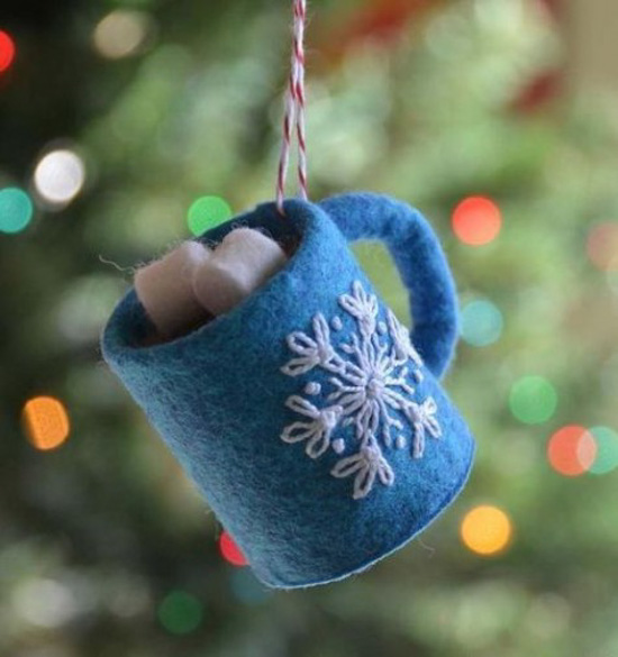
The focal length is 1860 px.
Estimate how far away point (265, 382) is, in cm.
33.9
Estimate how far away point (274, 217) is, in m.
0.364
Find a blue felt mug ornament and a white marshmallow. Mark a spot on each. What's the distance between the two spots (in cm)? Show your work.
Blue felt mug ornament: pixel (311, 395), depth: about 34.2 cm
White marshmallow: pixel (173, 289), depth: about 34.5 cm
Offset in the image plane: about 3.2 cm
Depth offset = 34.5 - 34.2 = 0.3 cm
Total distance = sqrt(offset in the image plane^2 + depth offset^2) = sqrt(3.2^2 + 0.3^2) = 3.2 cm
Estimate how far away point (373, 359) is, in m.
0.351
